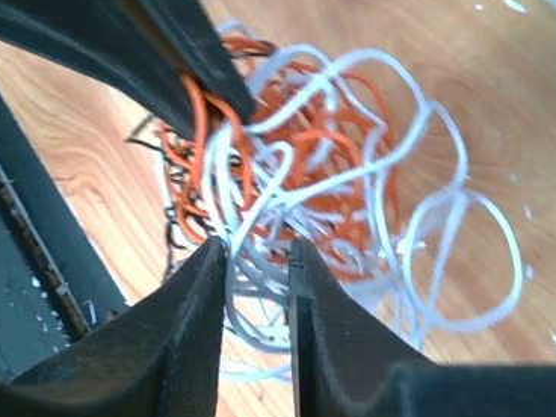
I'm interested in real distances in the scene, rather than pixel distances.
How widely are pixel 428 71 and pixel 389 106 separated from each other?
0.81 inches

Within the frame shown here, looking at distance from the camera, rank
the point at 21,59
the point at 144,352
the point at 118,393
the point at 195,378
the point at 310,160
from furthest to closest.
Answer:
1. the point at 21,59
2. the point at 310,160
3. the point at 195,378
4. the point at 144,352
5. the point at 118,393

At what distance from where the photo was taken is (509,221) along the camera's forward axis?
237 millimetres

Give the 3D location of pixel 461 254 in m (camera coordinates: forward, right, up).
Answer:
(0.243, 0.069, -0.017)

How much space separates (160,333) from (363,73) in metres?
0.20

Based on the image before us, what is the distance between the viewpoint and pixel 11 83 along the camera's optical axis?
0.36 meters

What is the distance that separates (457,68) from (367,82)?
36mm

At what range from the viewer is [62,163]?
1.104ft

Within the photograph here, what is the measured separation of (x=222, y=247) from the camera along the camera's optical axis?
0.482 ft

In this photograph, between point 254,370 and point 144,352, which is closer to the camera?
point 144,352

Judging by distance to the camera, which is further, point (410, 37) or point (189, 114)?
point (410, 37)

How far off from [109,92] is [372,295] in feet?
0.69

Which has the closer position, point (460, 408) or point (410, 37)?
point (460, 408)

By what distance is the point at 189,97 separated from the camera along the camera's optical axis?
5.70 inches

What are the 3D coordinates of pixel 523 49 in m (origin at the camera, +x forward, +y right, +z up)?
(0.239, 0.092, 0.060)

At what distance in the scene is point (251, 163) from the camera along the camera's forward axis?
15.1 cm

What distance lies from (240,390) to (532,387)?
256 millimetres

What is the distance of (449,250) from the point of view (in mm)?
245

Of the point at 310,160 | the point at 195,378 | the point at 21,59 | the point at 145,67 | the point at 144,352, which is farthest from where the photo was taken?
the point at 21,59

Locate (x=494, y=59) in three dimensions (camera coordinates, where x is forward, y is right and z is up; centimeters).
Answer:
(24.4, 8.3, 5.7)

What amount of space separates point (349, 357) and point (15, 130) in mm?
337

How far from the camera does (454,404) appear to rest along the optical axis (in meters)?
0.03

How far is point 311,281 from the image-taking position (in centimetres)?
11.4
